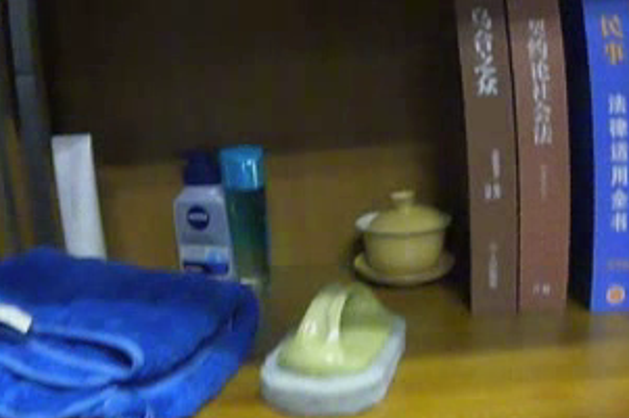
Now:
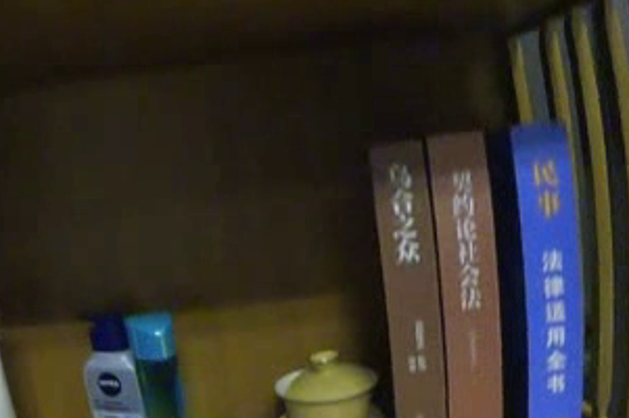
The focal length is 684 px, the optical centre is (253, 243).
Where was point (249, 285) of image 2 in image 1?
[334, 137]
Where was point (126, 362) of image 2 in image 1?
[216, 195]
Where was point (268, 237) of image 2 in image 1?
[353, 93]
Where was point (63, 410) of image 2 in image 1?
[150, 245]
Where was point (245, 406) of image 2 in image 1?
[323, 250]
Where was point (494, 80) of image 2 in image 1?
out of view
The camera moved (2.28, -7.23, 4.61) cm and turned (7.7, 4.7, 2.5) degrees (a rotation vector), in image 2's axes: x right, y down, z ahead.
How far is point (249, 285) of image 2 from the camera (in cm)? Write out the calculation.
In image 1: (334, 137)
Lens distortion: too large to triangulate
Estimated depth ≈ 60.2 cm
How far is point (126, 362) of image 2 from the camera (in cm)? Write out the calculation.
In image 1: (216, 195)
Lens distortion: too large to triangulate
Estimated depth ≈ 54.8 cm
